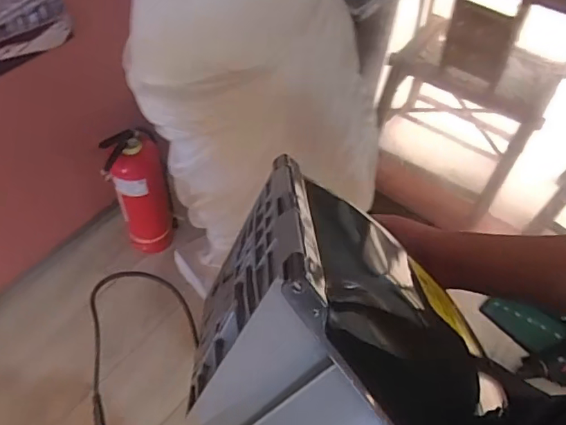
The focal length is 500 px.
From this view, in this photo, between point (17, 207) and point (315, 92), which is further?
point (17, 207)

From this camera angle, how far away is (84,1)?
1057 mm

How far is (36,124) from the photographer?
1.380 metres

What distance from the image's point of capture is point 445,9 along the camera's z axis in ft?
5.596

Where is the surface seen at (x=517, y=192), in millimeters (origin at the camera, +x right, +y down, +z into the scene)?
(790, -69, 1699)

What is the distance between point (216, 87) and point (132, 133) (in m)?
0.497

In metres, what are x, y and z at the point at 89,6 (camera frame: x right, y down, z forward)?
(-0.409, -0.436, 1.069)

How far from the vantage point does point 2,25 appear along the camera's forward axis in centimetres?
99.0

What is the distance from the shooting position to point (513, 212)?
5.735 ft

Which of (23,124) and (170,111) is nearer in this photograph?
(170,111)

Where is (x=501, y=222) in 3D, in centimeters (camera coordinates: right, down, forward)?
(74.2, 3.4, 171.7)

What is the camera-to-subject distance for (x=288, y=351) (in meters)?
0.311

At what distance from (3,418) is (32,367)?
0.447 feet

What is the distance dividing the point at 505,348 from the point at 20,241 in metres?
1.498

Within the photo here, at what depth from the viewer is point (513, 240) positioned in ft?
1.655

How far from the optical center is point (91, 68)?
1.239 metres

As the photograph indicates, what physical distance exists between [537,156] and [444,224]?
36.9 centimetres

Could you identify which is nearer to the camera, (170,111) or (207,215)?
(170,111)

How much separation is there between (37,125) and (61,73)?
0.209 m

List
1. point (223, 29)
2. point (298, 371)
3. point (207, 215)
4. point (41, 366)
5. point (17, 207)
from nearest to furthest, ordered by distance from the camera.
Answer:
point (298, 371) < point (223, 29) < point (207, 215) < point (41, 366) < point (17, 207)

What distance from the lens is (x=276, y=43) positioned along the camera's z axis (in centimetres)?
83.5

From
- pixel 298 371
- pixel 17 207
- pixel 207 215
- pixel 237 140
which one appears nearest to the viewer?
pixel 298 371

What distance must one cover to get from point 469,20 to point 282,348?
1203mm
